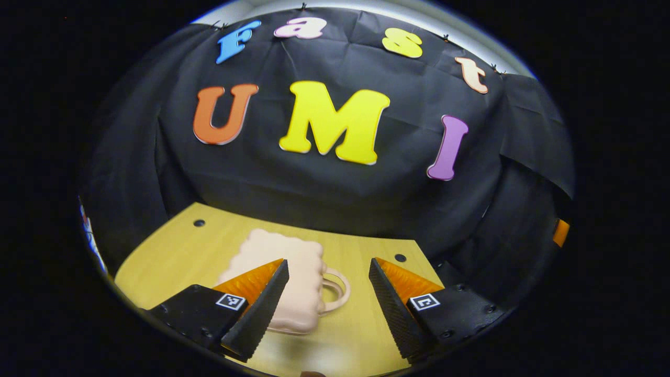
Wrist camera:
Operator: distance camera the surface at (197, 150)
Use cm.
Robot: I'd say 51.4 centimetres.
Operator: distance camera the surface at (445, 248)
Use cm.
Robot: I'd say 68.7 centimetres.
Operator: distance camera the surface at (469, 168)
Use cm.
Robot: I'd say 53.8 centimetres.
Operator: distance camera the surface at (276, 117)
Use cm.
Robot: I'd say 49.3 centimetres.
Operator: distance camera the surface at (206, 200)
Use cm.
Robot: I'd say 60.8 centimetres.
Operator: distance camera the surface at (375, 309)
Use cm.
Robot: I'd say 34.1 centimetres.
